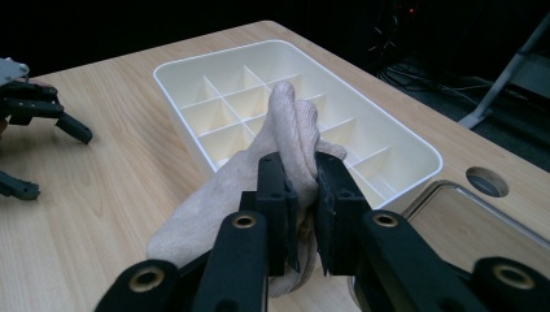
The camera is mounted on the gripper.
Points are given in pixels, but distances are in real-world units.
| the spot at pixel [70, 247] → the spot at pixel [91, 219] length | 0.031 meters |
| estimated 3D distance, the spot at pixel [432, 159] to the spot at pixel [529, 52] | 1.503 meters |
| distance from the spot at pixel [122, 74] to the spot at pixel [331, 111] | 0.350 meters |
| camera range to the spot at pixel [160, 173] | 0.330 meters |
| the spot at pixel [91, 219] vs the spot at pixel [529, 52] closest | The spot at pixel [91, 219] |
| the spot at pixel [331, 111] camera range | 0.378 meters |
| the spot at pixel [432, 159] distance from lens | 0.273 meters |
| closer to viewer the spot at pixel [122, 74] vs the spot at pixel [70, 247] | The spot at pixel [70, 247] |
